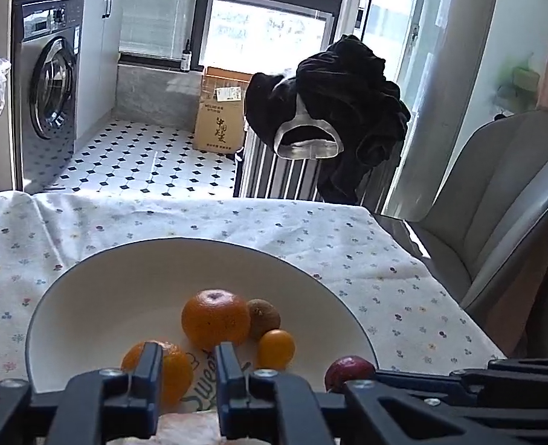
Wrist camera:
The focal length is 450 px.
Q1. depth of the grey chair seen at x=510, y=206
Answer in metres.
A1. 0.992 m

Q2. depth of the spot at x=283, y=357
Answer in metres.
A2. 0.279 m

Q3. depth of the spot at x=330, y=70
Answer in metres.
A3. 1.180 m

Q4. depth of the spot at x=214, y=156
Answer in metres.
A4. 2.470 m

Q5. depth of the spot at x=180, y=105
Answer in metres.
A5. 2.723 m

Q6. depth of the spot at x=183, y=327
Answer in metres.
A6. 0.271 m

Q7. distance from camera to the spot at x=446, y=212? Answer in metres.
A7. 1.229 m

